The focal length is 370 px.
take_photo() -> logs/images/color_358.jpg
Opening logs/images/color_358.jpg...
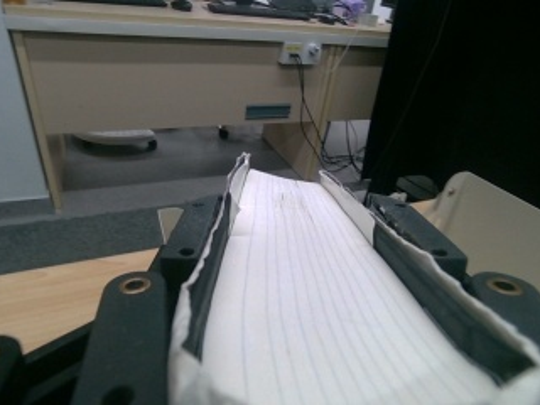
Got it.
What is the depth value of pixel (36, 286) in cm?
39.0
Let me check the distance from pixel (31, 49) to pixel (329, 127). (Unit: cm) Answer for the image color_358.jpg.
132.2
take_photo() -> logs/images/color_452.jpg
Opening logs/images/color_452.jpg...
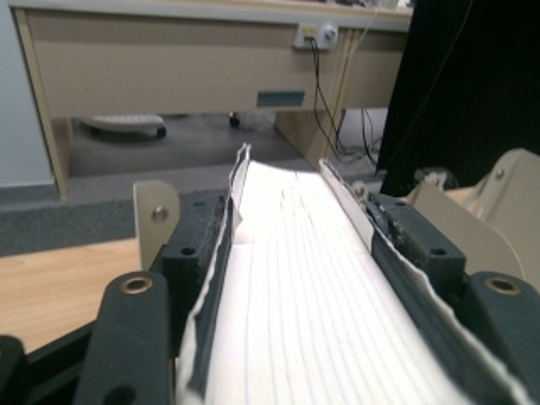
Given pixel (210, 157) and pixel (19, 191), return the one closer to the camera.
pixel (19, 191)
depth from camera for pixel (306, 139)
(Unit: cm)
194.0
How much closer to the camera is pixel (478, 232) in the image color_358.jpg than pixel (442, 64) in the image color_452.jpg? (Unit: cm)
92.8
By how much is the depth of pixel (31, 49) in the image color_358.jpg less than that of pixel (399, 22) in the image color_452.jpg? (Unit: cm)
40.8
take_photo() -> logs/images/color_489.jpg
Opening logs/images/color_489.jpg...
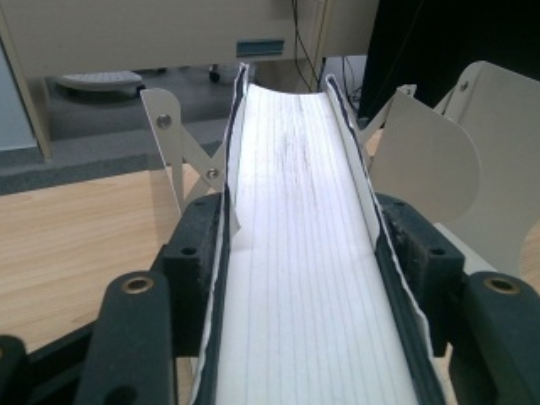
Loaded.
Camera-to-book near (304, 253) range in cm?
9.3
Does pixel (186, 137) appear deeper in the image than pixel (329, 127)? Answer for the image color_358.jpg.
Yes.
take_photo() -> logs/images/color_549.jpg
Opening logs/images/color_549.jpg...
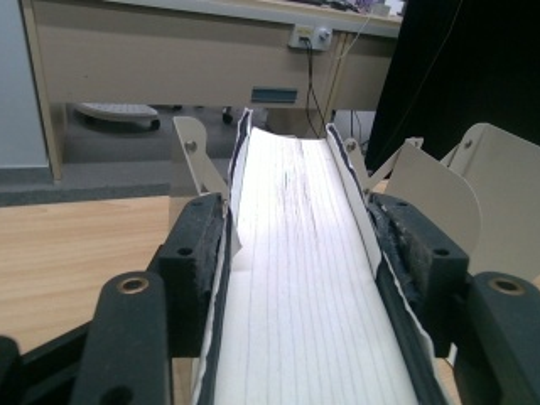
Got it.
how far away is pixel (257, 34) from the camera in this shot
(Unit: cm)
145.7
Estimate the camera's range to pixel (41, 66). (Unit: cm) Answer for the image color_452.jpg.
119.0
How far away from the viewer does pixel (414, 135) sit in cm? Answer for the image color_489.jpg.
30.0
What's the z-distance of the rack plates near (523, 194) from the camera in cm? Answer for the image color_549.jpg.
33.5
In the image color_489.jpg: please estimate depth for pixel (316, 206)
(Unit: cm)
11.2
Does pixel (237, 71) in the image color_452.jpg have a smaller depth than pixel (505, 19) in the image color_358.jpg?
No.
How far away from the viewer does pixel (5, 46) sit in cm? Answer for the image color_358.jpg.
113.0
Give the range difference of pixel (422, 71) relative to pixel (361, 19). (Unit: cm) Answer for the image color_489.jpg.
-27.3
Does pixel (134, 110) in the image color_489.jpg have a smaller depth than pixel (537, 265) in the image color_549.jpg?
No.
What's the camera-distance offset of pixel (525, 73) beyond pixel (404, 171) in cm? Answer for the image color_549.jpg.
80.7
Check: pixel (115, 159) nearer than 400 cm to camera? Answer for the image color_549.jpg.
Yes.
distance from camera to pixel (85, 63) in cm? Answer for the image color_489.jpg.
130.7
